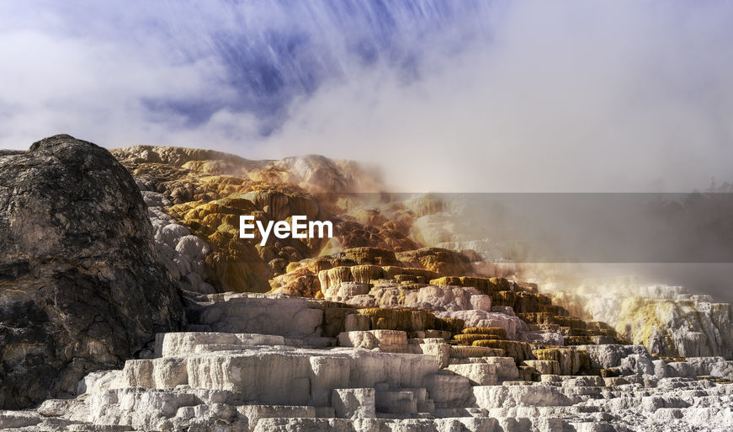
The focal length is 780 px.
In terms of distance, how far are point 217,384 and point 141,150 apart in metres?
48.9

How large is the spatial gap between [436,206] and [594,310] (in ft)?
74.3

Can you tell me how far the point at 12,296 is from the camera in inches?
679

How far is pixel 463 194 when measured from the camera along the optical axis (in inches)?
2104

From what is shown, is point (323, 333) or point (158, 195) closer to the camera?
point (323, 333)

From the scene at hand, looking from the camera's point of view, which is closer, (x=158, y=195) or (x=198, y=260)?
(x=198, y=260)

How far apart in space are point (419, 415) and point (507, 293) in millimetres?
14854

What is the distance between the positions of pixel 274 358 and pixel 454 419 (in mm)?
3613

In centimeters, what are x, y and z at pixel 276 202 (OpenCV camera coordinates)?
(-533, -79, 4657)

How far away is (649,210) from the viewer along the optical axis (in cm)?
5159

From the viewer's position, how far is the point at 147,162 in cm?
5818

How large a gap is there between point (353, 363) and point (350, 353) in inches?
26.0

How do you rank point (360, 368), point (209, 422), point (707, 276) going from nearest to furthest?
point (209, 422)
point (360, 368)
point (707, 276)

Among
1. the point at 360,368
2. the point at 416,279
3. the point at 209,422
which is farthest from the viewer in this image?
the point at 416,279

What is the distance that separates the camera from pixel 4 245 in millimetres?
17565

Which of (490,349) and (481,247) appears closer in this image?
(490,349)

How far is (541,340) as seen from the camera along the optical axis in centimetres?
2538

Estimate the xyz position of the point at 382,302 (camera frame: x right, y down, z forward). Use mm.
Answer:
(532, 2877, 25940)

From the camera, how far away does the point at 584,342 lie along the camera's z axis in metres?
25.3

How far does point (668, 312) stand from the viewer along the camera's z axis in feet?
92.6

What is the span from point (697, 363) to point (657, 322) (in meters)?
5.90

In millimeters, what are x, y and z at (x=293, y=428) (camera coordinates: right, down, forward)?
(-1102, 3197, 11784)

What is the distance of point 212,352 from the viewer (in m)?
15.2
